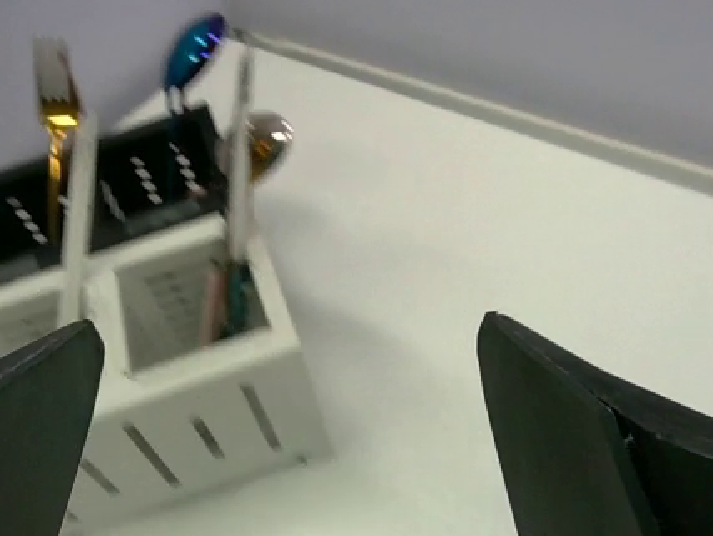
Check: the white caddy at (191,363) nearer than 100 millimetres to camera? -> no
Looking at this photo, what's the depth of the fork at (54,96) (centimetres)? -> about 41.1 centimetres
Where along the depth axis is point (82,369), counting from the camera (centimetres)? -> about 13.5 centimetres
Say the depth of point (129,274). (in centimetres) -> about 37.0 centimetres
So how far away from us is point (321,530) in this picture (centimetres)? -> about 39.2 centimetres
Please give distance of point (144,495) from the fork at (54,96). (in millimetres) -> about 256 millimetres
